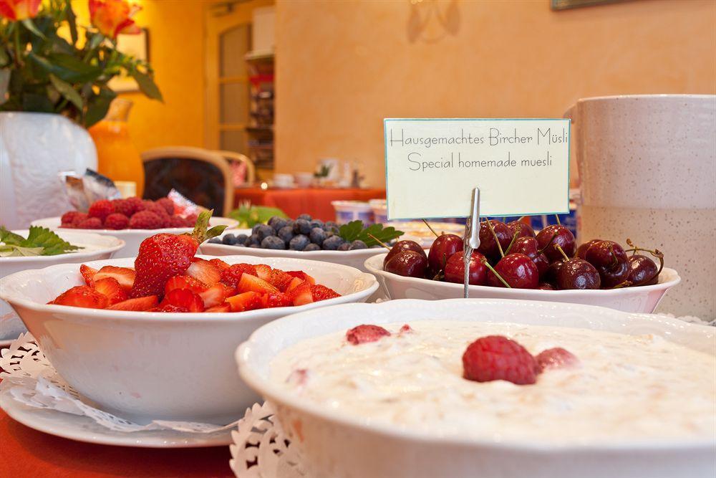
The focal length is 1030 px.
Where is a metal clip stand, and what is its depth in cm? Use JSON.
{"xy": [471, 236], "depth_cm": 54.5}
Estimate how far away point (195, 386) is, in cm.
49.4
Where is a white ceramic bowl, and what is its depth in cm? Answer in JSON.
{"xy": [586, 297], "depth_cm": 55.1}
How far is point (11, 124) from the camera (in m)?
1.046
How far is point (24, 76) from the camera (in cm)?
109.9
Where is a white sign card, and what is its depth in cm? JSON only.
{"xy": [476, 163], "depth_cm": 56.6}
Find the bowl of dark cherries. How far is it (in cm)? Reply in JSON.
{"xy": [528, 269], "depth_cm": 56.2}
